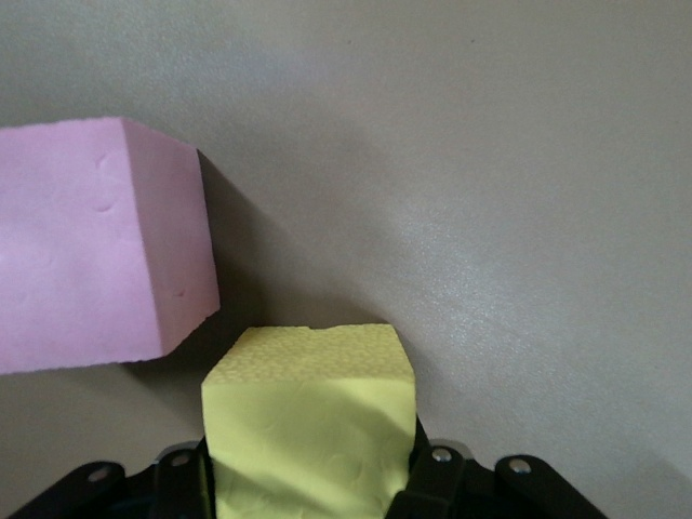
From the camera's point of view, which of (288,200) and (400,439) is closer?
(400,439)

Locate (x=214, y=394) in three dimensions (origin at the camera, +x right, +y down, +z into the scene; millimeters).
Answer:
(-36, 36, 114)

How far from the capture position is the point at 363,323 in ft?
0.563

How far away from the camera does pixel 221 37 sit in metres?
0.158

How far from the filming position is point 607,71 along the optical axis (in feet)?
0.540

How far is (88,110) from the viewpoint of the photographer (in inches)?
6.25

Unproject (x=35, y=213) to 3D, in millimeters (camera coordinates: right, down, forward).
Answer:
(-79, -12, 105)

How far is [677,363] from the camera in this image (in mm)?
178

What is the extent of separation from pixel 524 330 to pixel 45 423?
7.97 inches

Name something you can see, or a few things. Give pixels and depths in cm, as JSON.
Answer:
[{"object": "yellow block", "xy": [311, 416], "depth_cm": 11.6}]

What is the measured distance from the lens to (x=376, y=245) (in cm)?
16.9

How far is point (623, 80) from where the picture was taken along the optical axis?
0.542 feet

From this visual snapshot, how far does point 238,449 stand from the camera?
0.116 meters

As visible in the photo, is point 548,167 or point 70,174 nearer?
point 70,174

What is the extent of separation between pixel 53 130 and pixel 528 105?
0.525ft

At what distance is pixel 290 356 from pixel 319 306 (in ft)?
0.124

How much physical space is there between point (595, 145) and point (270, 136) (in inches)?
5.11
